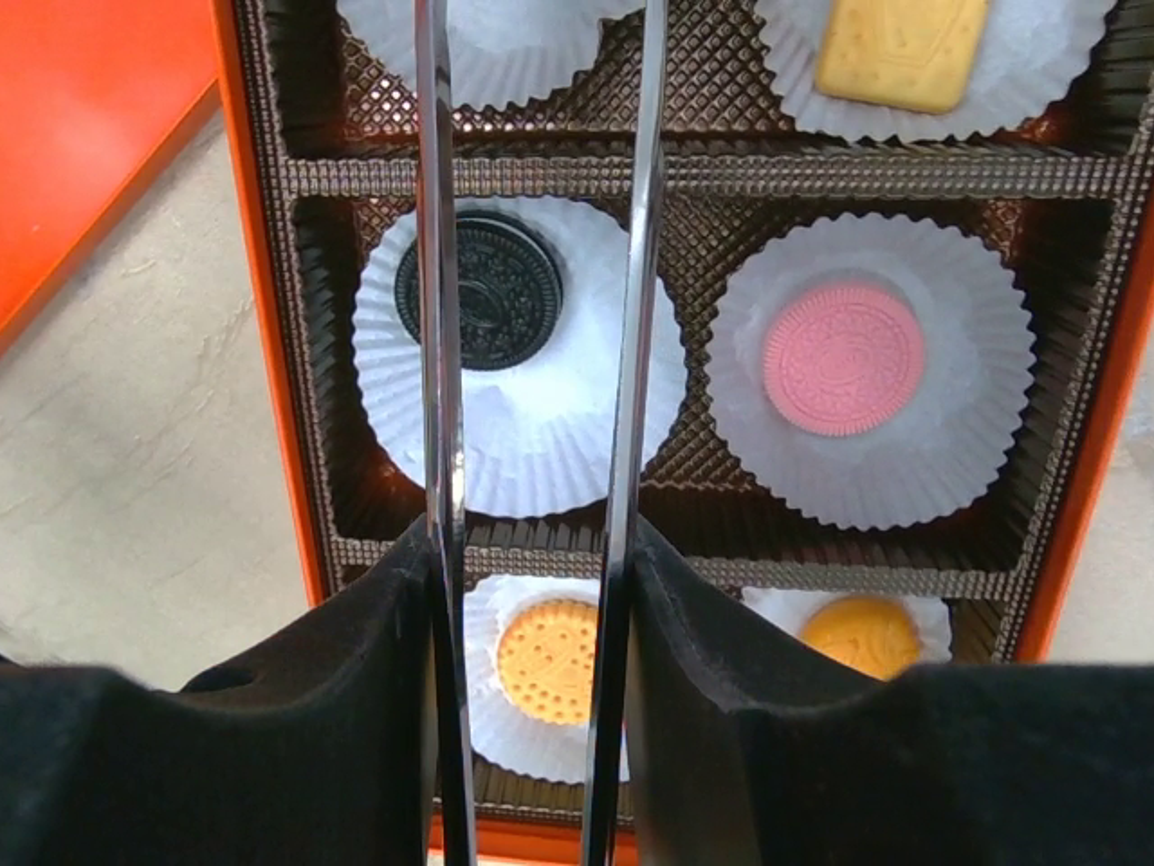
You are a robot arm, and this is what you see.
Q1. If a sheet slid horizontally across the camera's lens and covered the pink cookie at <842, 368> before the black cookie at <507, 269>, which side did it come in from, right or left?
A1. right

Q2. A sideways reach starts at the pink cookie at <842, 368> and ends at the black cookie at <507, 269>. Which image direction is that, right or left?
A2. left

